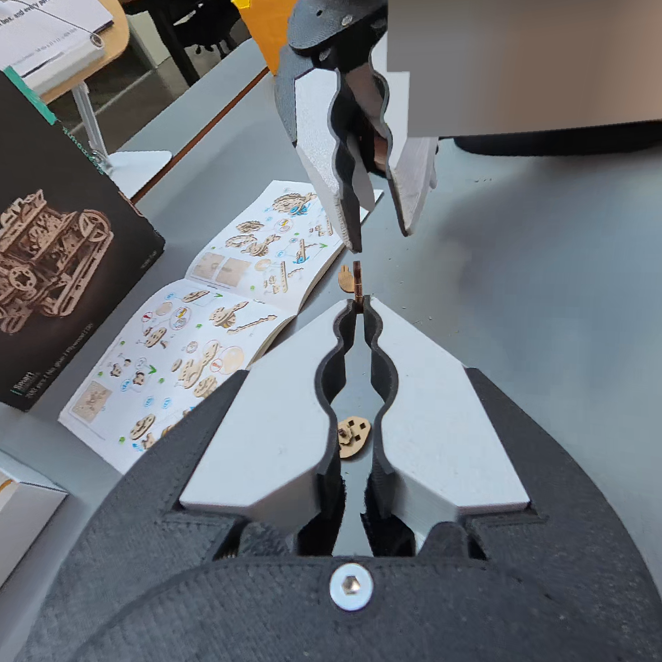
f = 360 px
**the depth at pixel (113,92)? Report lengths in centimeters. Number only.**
416

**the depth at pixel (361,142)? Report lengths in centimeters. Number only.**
22

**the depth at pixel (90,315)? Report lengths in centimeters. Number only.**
35

